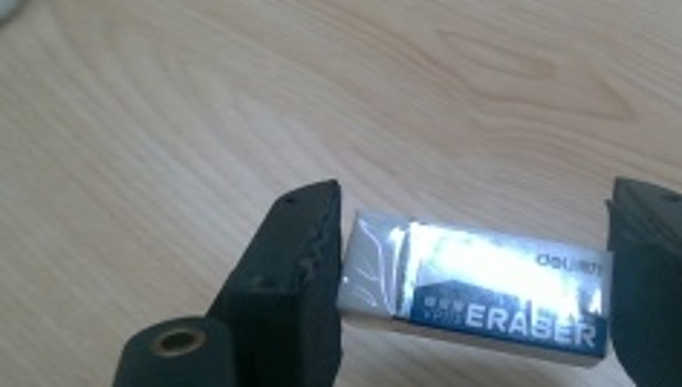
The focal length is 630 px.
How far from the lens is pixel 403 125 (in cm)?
17.2

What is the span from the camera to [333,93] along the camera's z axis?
18.1 centimetres

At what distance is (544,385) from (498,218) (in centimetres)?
4.2

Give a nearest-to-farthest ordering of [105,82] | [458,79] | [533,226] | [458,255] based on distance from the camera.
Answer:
1. [458,255]
2. [533,226]
3. [458,79]
4. [105,82]

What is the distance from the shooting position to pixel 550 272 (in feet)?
0.269

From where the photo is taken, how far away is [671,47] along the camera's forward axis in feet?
0.553

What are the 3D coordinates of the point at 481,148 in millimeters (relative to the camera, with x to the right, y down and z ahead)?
(38, -12, 164)

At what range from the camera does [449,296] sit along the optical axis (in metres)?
0.082

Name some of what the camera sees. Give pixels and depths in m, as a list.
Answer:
- eraser (475, 293): 0.082 m

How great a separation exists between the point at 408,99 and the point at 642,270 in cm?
10.4

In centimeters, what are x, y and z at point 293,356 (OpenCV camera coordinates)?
(-0.5, 1.9, 7.2)

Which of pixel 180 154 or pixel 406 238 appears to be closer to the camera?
pixel 406 238

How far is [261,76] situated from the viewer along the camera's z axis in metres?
0.188

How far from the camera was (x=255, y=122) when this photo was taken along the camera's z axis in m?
0.181

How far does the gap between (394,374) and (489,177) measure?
0.055 metres

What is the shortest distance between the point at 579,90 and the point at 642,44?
0.083 ft

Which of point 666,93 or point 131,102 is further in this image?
point 131,102

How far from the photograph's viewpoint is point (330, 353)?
85 millimetres
